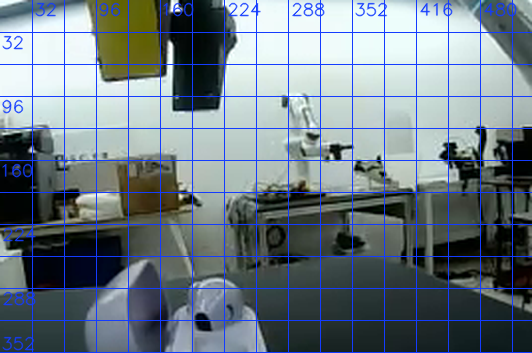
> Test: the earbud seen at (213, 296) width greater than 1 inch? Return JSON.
{"answer": false}
